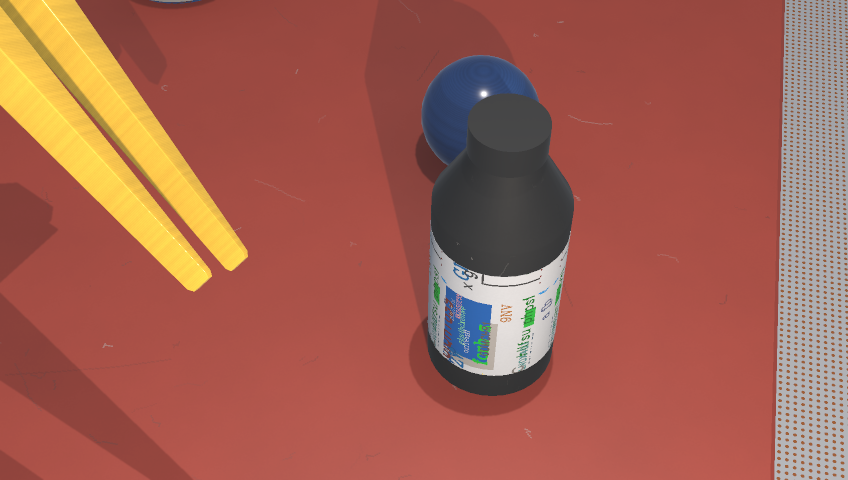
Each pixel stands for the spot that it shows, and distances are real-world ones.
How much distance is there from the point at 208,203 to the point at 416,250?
180mm

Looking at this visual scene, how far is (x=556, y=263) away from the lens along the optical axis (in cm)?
48.2

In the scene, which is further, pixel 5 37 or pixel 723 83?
pixel 723 83

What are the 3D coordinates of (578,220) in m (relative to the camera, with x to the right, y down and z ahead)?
(0.073, -0.009, 0.599)

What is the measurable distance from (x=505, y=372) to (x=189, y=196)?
16.6 centimetres

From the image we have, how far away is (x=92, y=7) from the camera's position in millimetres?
696

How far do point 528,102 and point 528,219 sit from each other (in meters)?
0.04

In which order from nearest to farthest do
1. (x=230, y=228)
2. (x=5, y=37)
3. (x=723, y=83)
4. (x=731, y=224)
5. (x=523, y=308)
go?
(x=5, y=37), (x=230, y=228), (x=523, y=308), (x=731, y=224), (x=723, y=83)

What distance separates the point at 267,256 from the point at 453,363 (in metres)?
0.11

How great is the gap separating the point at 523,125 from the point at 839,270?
1.35 m

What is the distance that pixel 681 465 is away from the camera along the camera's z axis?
0.51 m

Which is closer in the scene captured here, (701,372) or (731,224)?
(701,372)

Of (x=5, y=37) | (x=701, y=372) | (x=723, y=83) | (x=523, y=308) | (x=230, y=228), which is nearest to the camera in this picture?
(x=5, y=37)

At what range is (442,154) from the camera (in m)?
0.59

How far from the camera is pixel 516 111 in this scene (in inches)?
17.88

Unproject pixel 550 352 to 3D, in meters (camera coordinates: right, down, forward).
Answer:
(0.054, 0.048, 0.539)

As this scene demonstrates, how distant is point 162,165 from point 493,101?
0.12 metres

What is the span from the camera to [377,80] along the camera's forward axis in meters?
0.66

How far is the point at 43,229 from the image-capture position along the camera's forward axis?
0.59 m

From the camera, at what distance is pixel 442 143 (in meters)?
0.59

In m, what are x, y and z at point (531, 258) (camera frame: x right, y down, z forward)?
(0.040, 0.007, 0.468)

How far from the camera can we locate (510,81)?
58.2 centimetres
